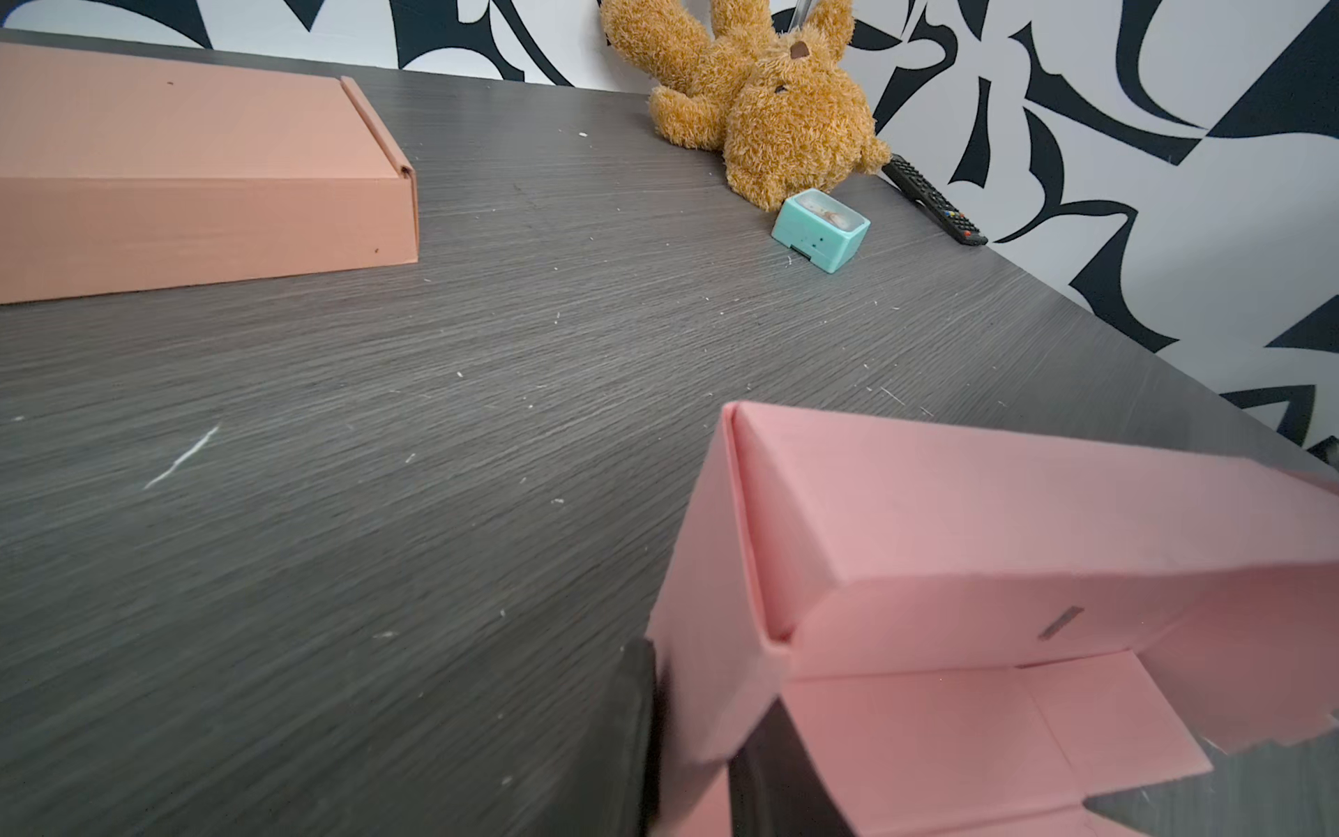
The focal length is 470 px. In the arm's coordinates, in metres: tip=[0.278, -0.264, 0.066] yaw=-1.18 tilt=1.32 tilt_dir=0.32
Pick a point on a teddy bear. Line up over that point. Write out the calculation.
Teddy bear: at (755, 94)
Going straight down, the gripper lands at: (683, 670)
Offset right in the image ≈ 0.058 m
Offset up in the image ≈ 0.426 m
Image right, in the arm's axes = (cos(yaw), sin(yaw)) = (cos(-1.18), sin(-1.18)) = (0.381, -0.925)
Image up, in the arm's axes = (-sin(yaw), cos(yaw)) = (0.925, 0.381)
Move = offset right · image right + offset up · image up = 0.058 · (0.381, -0.925) + 0.426 · (0.925, 0.381) = (0.416, 0.109) m
New position = tip + move = (0.278, -0.264) + (0.416, 0.109) = (0.694, -0.155) m
Distance to move = √(0.416² + 0.109²) = 0.430 m
Lined up already (within 0.02 m)? 0.430 ≥ 0.02, so no
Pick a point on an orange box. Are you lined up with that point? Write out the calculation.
Orange box: at (178, 172)
Going straight down, the gripper lands at: (683, 670)
Offset right in the image ≈ -0.185 m
Offset up in the image ≈ 0.140 m
Image right, in the arm's axes = (cos(yaw), sin(yaw)) = (cos(-1.18), sin(-1.18)) = (0.381, -0.925)
Image up, in the arm's axes = (-sin(yaw), cos(yaw)) = (0.925, 0.381)
Move = offset right · image right + offset up · image up = -0.185 · (0.381, -0.925) + 0.140 · (0.925, 0.381) = (0.059, 0.224) m
New position = tip + move = (0.278, -0.264) + (0.059, 0.224) = (0.337, -0.040) m
Distance to move = √(0.059² + 0.224²) = 0.232 m
Lined up (within 0.02 m)? 0.232 ≥ 0.02, so no
